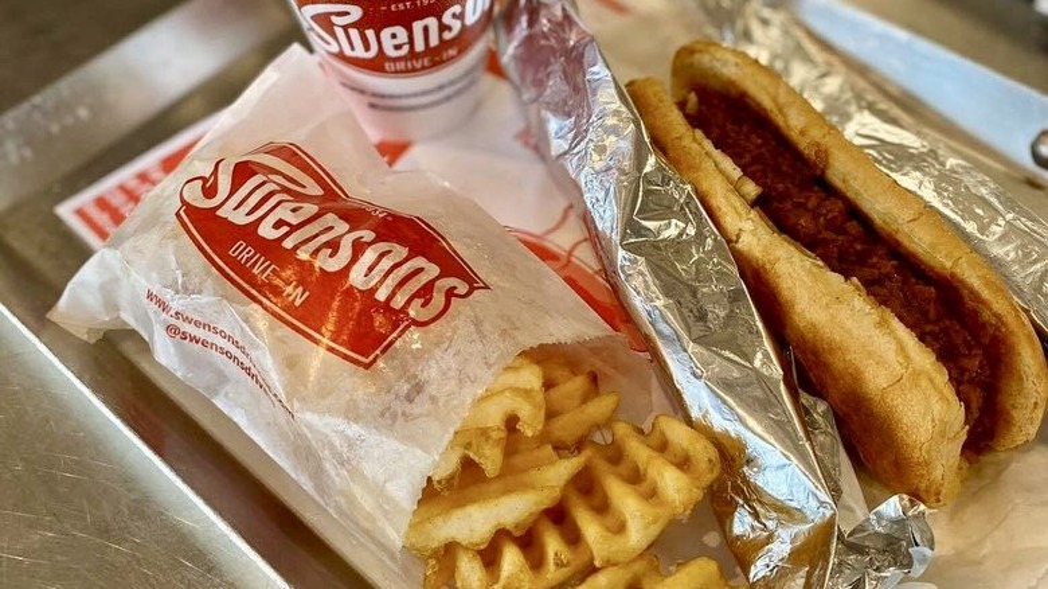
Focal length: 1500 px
Question: Not the length, the width: how wide is the hot dog bun at [837, 304], in cm? Digits only.
Answer: 5.3

Question: In actual size, not how it looks in the picture, is the chili topping at [848, 242] or the waffle fry at [491, 502] bigger?
Answer: chili topping

Question: How far apart are the chili topping at [848, 242] and the waffle fry at [491, 502] in real space, point to point, in cm? Digits only.
Answer: 12.7

Question: What would the hot dog bun at [837, 304] measure tip to tip, in cm? Digits only.
Answer: 13.8

